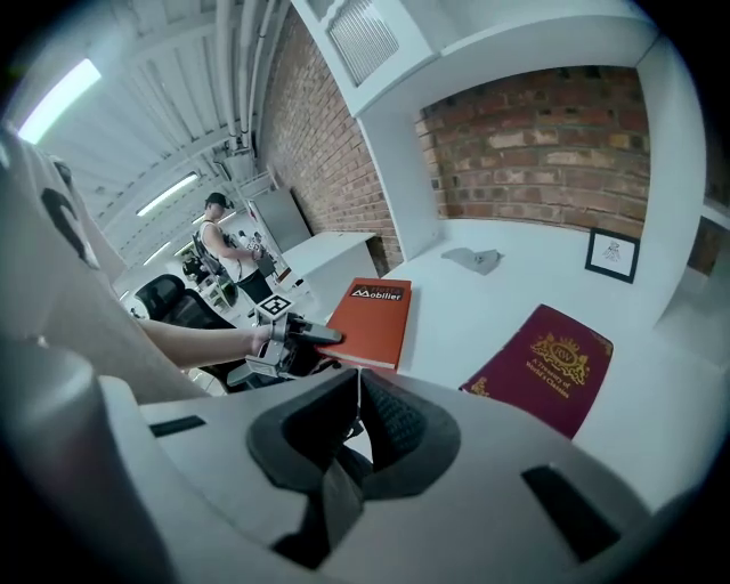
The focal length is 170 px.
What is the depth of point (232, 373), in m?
0.61
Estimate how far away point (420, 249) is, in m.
0.65
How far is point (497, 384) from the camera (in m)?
0.18
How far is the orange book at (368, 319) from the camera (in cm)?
38.8
